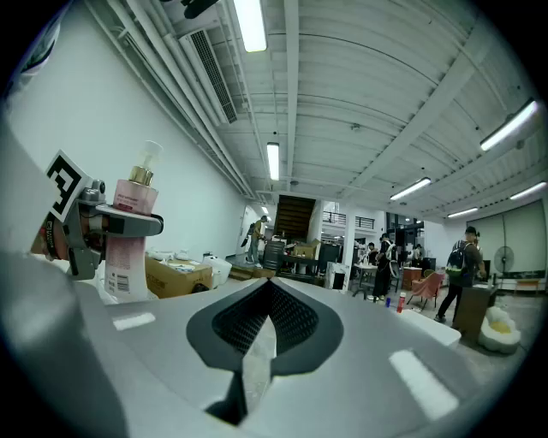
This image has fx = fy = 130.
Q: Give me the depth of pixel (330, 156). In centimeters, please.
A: 221.4 centimeters.
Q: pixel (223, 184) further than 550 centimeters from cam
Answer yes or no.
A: no
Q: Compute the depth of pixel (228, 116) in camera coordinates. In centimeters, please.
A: It's about 139.7 centimeters away.
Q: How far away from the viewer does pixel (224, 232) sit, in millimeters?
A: Somewhere near 3425 millimeters.
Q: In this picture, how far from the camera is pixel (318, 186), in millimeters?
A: Estimated at 3491 millimeters.
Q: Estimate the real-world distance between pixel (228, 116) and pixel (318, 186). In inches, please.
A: Approximately 111.4 inches.
